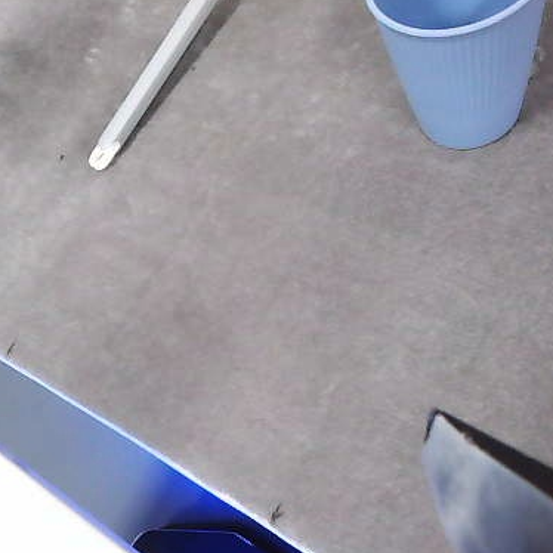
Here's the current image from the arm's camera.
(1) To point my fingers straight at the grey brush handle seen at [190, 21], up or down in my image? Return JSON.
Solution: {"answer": "up"}
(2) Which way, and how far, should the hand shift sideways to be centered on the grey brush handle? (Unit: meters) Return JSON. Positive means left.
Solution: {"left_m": 0.004}
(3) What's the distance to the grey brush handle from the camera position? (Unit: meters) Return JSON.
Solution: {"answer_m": 0.492}
